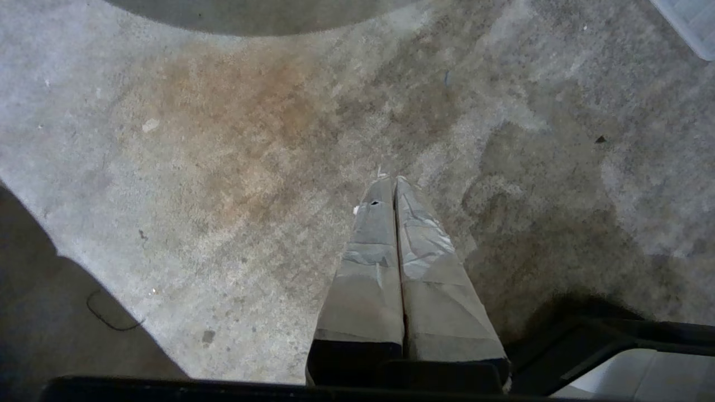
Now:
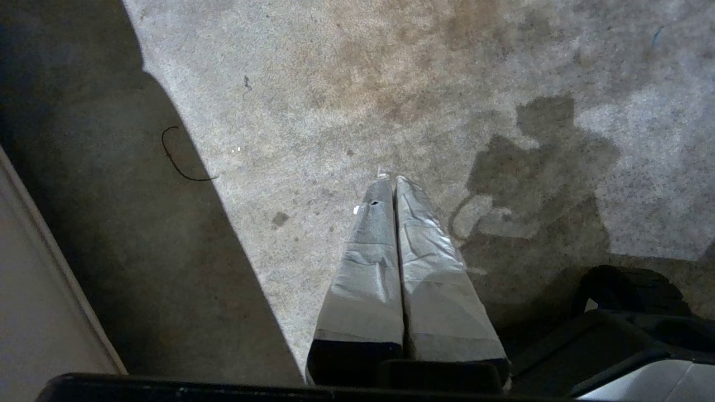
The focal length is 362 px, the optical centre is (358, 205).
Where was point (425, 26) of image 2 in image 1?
[263, 140]
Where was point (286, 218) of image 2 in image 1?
[213, 333]
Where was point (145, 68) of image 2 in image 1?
[59, 253]
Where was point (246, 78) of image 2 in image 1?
[140, 231]
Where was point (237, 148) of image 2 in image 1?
[152, 290]
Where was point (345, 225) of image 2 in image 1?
[264, 321]
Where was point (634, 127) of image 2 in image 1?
[466, 151]
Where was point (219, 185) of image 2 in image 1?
[148, 326]
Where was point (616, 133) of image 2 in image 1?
[454, 162]
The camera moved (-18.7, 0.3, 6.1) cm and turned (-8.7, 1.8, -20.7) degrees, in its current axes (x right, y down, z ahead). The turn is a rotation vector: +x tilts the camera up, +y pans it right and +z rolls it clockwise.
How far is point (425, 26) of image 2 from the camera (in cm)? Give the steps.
Match in image 1: (263, 140)
Lens distortion: small
Corrected for the turn = (263, 140) rotated by (8.7, -1.8, 20.7) degrees = (287, 48)
Disparity in x = 287 − 425 = -138 px
Pixels from centre = 287 − 358 = -71 px
Depth = (focal length × move right − pixels from centre × move ahead) / disparity = (362 × (-18.7) − (-71) × 6.1) / (-138) = (-6769.4 − (-433.1)) / (-138) = -6336.3 / (-138) = 45.9 cm
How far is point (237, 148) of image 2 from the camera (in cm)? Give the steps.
Match in image 1: (152, 290)
Lens distortion: small
Corrected for the turn = (152, 290) rotated by (8.7, -1.8, 20.7) degrees = (131, 155)
Disparity in x = 131 − 237 = -106 px
Pixels from centre = 131 − 358 = -227 px
Depth = (focal length × move right − pixels from centre × move ahead) / disparity = (362 × (-18.7) − (-227) × 6.1) / (-106) = (-6769.4 − (-1384.7)) / (-106) = -5384.7 / (-106) = 50.8 cm
